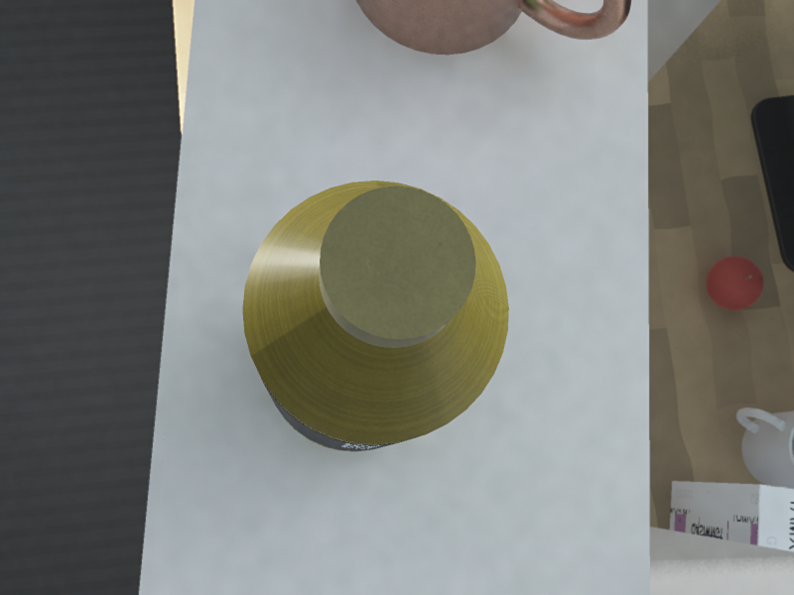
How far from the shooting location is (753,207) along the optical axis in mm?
1108

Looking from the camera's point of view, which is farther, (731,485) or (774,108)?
(774,108)

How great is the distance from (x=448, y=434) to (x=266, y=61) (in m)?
0.164

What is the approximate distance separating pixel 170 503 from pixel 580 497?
15.2 centimetres

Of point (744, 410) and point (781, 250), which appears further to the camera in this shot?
point (781, 250)

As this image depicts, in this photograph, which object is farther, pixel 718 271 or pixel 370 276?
pixel 718 271

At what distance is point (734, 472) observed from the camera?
104.7 centimetres

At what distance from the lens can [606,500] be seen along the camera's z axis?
13.79 inches

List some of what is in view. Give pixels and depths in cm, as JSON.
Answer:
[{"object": "mug", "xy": [768, 445], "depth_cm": 99.2}]

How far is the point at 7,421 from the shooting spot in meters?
1.666

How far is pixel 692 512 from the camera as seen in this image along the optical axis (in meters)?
0.974

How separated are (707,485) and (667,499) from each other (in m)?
0.096

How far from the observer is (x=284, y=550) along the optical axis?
13.23 inches

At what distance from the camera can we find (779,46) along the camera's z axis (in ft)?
3.772

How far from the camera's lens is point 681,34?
0.983m

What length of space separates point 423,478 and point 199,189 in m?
0.139

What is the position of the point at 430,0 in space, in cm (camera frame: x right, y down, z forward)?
(1.2, -10.8, 33.5)

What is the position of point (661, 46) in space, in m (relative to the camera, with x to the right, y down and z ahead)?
(0.288, -0.274, 1.007)
